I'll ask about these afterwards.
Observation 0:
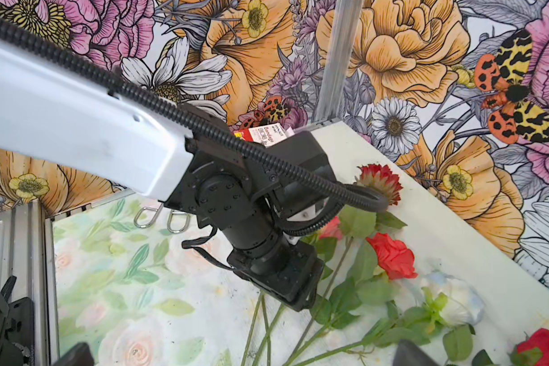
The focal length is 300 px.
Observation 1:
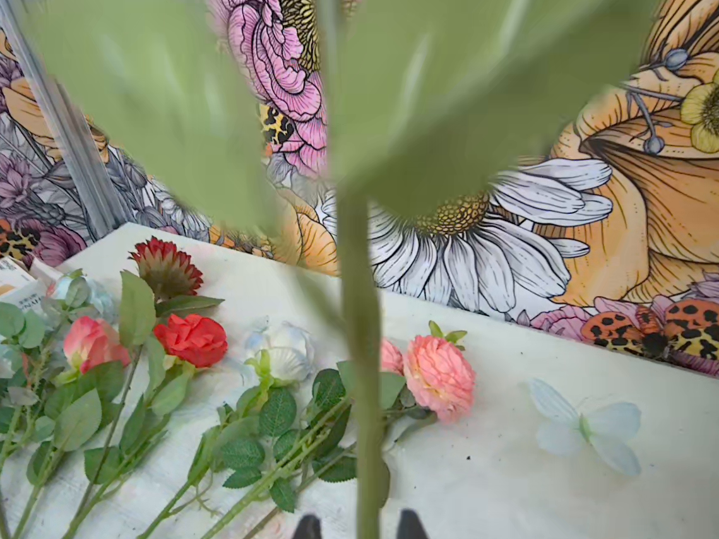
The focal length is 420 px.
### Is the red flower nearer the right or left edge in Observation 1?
left

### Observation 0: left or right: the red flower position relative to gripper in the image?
right

